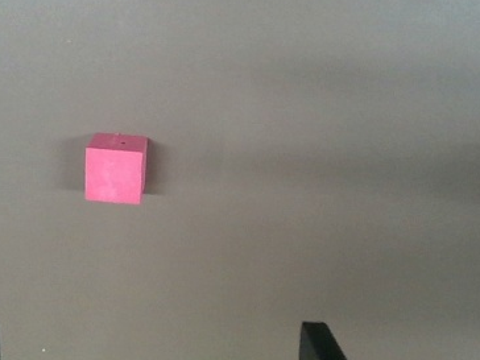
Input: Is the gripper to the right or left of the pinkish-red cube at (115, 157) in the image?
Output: Right.
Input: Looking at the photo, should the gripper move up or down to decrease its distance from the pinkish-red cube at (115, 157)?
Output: Up.
